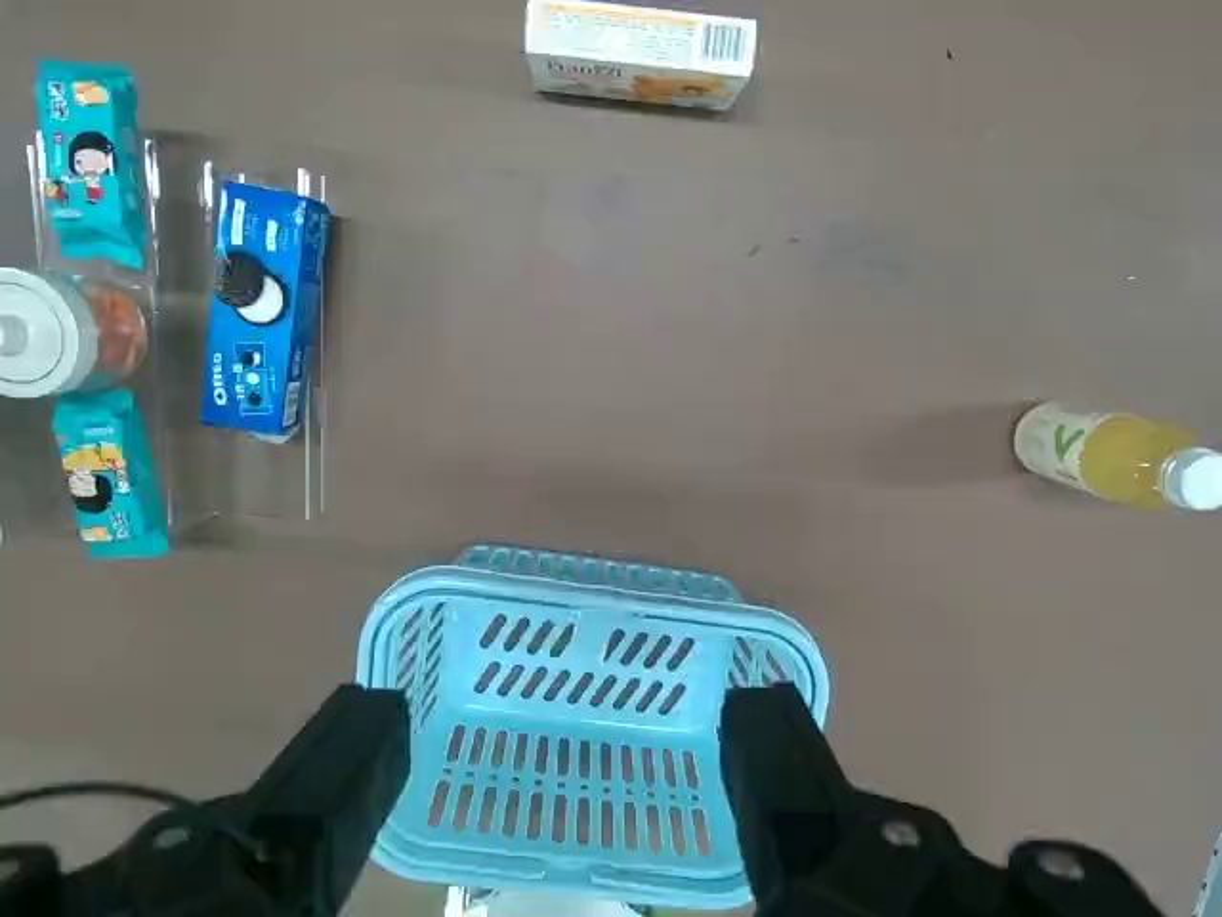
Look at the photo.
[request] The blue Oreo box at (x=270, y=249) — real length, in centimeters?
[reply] Measured end to end, the blue Oreo box at (x=270, y=249) is approximately 17.4 centimeters.
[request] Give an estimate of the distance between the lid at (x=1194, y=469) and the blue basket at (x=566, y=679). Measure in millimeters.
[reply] The real-world distance between the lid at (x=1194, y=469) and the blue basket at (x=566, y=679) is approximately 511 millimeters.
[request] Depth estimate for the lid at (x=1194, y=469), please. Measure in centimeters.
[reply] The z-distance from the camera to the lid at (x=1194, y=469) is 46.8 centimeters.
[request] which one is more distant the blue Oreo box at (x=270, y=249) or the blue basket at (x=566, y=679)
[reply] Comparing the blue Oreo box at (x=270, y=249) with the blue basket at (x=566, y=679), the object at greater depth is the blue basket.
